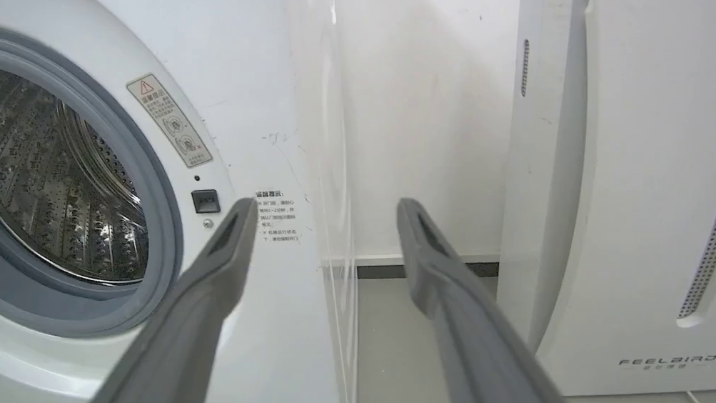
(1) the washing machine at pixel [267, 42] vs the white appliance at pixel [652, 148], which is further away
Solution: The white appliance
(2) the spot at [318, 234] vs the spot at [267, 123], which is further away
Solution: The spot at [318, 234]
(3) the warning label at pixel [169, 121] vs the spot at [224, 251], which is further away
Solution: The warning label at pixel [169, 121]
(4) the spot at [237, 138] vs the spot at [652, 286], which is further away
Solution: The spot at [652, 286]
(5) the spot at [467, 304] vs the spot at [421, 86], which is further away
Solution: The spot at [421, 86]
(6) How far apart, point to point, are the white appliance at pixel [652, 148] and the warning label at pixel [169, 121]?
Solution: About 0.502 meters
